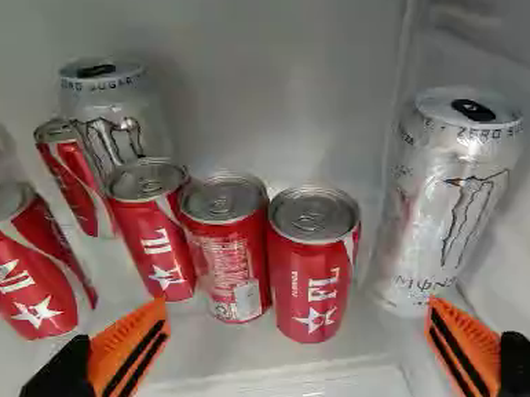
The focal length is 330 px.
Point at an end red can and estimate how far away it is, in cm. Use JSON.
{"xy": [313, 270], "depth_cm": 19.2}
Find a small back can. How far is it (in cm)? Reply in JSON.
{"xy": [76, 175], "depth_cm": 27.6}
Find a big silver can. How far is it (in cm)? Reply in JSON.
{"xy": [446, 200], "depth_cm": 18.2}
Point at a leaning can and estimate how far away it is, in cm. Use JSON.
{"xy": [11, 259], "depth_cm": 19.5}
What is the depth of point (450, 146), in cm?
16.6
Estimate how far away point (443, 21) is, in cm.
26.0
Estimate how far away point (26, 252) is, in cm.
19.9
